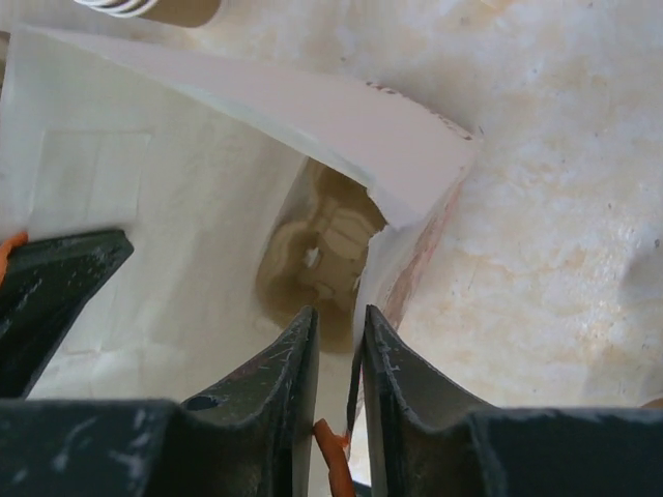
Distance of the surface at (289, 437) relative to the surface at (583, 323)?
34 cm.

Estimate the camera's range to the surface at (289, 437).
9 cm.

How much distance separates the camera from the surface at (583, 323)?
35 cm.

Looking at this photo, what's the depth of the surface at (639, 181)?
32 cm.

Work out how far the surface at (467, 229) is from the camera's viewpoint.
37 cm.

how far between the surface at (467, 229) and the surface at (353, 31)
19 cm.

